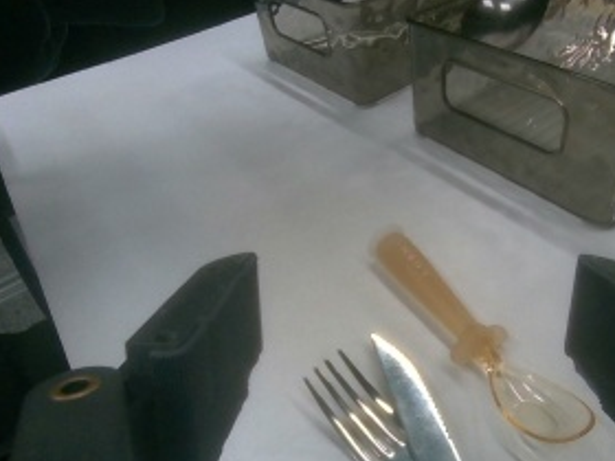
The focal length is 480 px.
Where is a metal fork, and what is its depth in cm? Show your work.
Position in the image: (370, 431)
Edge pixels: (350, 453), (396, 424)
Span in the image = sqrt((396 - 350)**2 + (453 - 424)**2) = 54 px
Actual span ~ 2.0 cm
Depth = focal length * actual span / span in the image = 480 * 2.0 / 54 = 17.8 cm
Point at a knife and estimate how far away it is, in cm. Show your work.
Position in the image: (431, 442)
Edge pixels: (407, 432), (441, 416)
Span in the image = sqrt((441 - 407)**2 + (432 - 416)**2) = 38 px
Actual span ~ 1.4 cm
Depth = focal length * actual span / span in the image = 480 * 1.4 / 38 = 17.7 cm
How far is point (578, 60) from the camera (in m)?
0.380
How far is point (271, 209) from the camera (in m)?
0.288
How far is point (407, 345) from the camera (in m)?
0.211
